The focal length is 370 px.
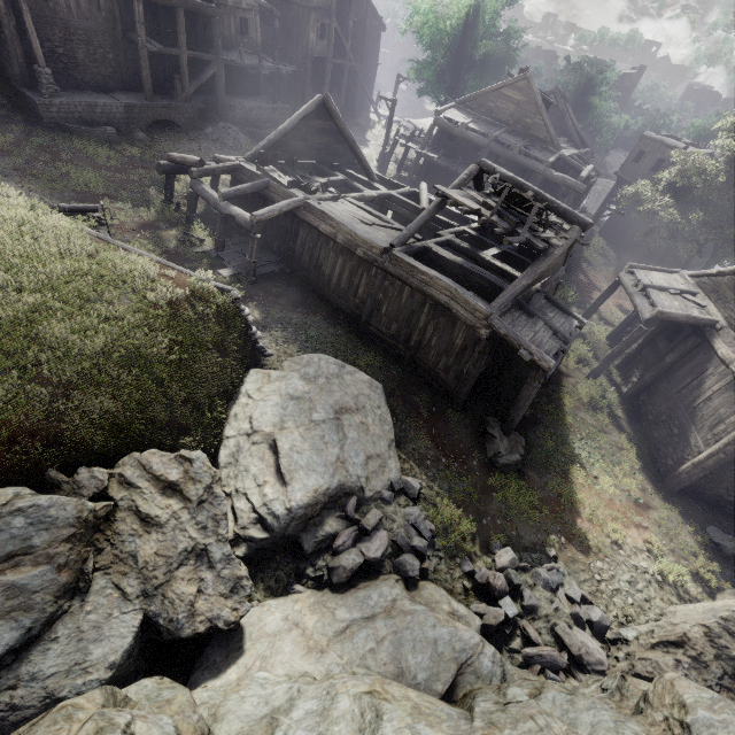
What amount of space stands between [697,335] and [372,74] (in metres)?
39.6

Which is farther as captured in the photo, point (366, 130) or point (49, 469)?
point (366, 130)

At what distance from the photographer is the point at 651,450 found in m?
15.2

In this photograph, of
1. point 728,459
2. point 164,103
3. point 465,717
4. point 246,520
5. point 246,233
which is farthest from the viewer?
point 164,103

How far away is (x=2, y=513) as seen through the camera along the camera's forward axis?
547 cm

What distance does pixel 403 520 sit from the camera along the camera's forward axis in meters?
9.70

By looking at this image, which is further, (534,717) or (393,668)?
(393,668)

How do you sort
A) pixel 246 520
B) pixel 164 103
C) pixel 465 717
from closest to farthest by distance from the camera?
pixel 465 717, pixel 246 520, pixel 164 103

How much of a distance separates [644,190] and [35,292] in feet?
111

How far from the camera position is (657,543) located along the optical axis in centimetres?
1180

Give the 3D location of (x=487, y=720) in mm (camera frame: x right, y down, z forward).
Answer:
(1744, 5131, 5340)

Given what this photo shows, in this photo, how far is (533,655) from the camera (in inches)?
321

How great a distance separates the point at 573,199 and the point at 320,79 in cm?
2488

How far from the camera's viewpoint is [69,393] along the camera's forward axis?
7105 mm

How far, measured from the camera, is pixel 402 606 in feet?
25.1

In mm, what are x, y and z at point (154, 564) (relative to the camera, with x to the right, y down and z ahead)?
(-3709, 3429, 6398)

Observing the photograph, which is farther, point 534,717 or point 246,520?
point 246,520

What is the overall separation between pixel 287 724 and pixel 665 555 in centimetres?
1247

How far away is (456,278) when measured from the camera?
14.8 meters

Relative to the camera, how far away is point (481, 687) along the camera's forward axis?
21.6 feet

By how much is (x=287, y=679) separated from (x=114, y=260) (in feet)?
32.7

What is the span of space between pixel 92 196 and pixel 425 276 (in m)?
15.8

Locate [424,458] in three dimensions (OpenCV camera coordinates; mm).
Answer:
(1826, 2933, 11805)
